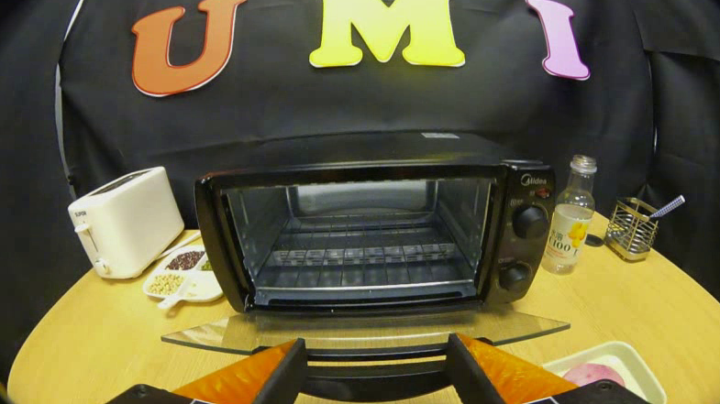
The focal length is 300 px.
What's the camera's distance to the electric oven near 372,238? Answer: 0.388 m, roughly.
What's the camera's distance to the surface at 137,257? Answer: 0.367 m, roughly.
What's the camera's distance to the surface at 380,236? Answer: 0.390 m, roughly.
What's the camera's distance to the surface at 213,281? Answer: 0.341 m, roughly.
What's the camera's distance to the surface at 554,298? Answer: 0.286 m, roughly.
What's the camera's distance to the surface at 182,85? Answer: 0.508 m, roughly.
